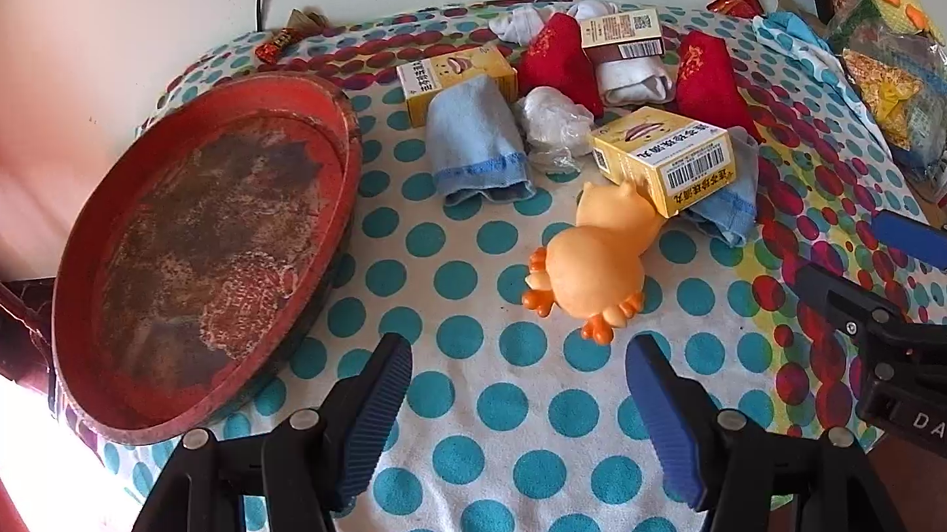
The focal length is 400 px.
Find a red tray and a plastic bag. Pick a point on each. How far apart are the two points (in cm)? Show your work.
Red tray: at (194, 258), depth ≈ 22.6 cm
Plastic bag: at (554, 125), depth ≈ 24.9 cm
Gap in the image plane ≈ 27.6 cm
Depth gap = 24.9 − 22.6 = 2.3 cm
Distance = √(gap in the image plane² + depth gap²) = √(27.6² + 2.3²) = 27.7 cm
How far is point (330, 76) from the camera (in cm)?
33.9
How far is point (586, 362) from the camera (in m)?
0.194
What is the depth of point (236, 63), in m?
0.343
